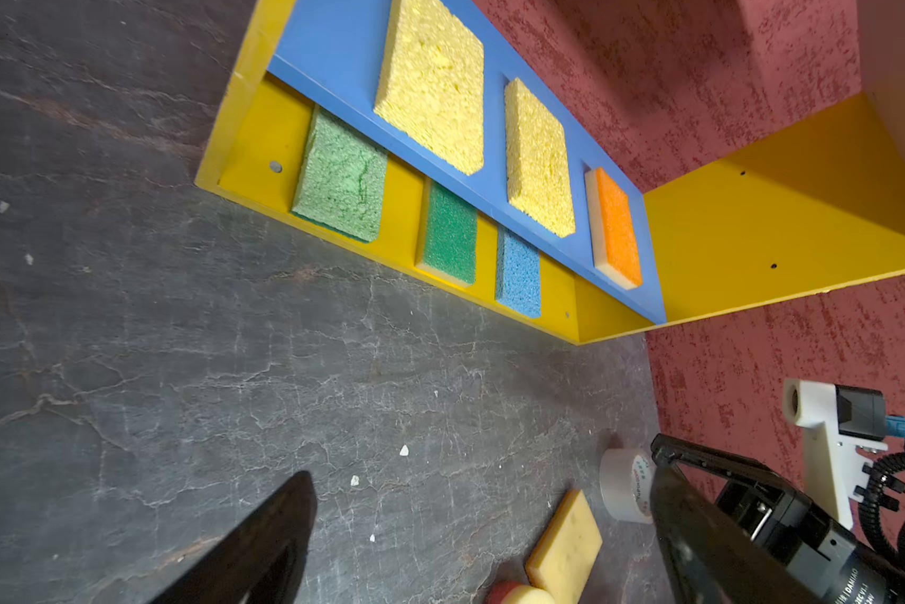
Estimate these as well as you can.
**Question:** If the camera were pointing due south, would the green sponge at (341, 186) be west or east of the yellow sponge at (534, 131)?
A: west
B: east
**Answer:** B: east

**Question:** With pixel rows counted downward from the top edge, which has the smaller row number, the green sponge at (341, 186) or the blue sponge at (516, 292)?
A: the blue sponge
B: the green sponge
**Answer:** B: the green sponge

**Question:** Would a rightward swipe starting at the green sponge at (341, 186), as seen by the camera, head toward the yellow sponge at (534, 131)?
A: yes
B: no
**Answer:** A: yes

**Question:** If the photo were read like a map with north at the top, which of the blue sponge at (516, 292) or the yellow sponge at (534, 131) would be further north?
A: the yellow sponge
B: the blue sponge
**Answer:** A: the yellow sponge

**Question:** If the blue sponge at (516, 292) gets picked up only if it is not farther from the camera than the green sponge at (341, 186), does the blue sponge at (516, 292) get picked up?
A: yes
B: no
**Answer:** B: no

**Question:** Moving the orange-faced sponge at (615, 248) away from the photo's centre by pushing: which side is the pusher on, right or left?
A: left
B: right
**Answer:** A: left

